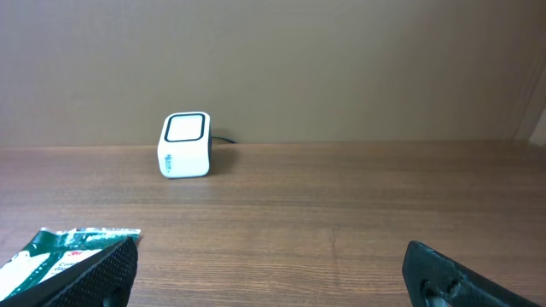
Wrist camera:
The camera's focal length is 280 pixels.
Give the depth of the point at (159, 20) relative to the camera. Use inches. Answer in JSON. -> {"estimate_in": 21.0}
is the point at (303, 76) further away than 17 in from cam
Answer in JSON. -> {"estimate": true}
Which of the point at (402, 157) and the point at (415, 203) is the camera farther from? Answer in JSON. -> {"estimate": "point at (402, 157)"}
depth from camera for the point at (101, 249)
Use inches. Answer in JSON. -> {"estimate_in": 13.8}
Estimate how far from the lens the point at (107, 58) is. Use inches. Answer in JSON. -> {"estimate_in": 22.4}
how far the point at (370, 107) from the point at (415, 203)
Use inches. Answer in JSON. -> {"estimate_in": 9.7}
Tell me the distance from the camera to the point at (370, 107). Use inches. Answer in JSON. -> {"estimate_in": 23.3}
